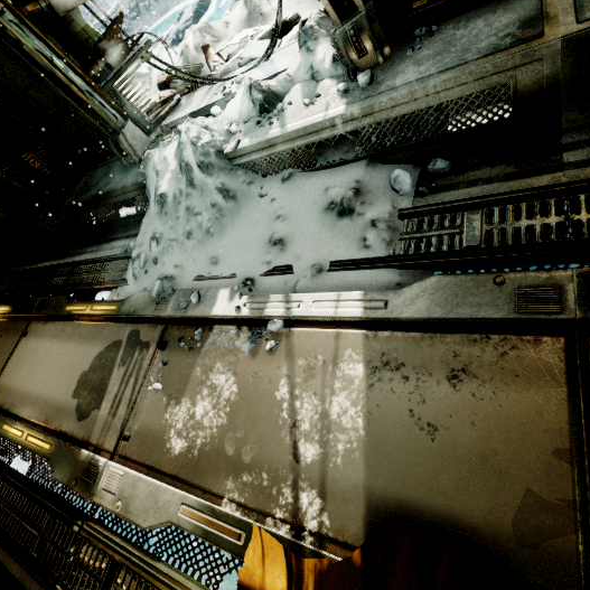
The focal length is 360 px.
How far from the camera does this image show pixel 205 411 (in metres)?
3.13

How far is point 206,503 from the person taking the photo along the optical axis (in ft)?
8.73

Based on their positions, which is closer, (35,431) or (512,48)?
(512,48)

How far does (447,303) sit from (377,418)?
89cm

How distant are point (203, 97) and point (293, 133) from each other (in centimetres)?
253

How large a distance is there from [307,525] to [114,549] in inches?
69.8

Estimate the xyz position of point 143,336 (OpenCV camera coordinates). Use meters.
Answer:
(-1.73, 0.47, 4.12)

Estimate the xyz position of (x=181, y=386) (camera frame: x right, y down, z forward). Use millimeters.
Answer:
(-1075, 873, 3423)

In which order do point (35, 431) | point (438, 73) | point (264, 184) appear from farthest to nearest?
point (35, 431)
point (264, 184)
point (438, 73)

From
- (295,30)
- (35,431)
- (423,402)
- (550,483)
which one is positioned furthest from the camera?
(295,30)

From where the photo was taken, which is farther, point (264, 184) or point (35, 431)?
point (35, 431)

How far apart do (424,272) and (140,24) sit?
64.5 ft

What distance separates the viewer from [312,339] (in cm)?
289

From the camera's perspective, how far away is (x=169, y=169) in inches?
182

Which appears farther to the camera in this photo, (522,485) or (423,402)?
(423,402)

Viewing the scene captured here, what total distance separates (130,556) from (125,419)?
1.21 metres

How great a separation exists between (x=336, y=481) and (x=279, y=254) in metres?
2.03

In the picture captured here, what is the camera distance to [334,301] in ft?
9.51

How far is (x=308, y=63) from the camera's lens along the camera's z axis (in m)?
3.99

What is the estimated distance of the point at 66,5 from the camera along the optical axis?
4.50 metres

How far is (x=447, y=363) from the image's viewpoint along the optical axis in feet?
7.46

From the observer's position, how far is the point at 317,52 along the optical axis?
3.93 metres

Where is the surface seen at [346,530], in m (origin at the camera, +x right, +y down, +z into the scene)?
(0.31, 1.40, 2.14)
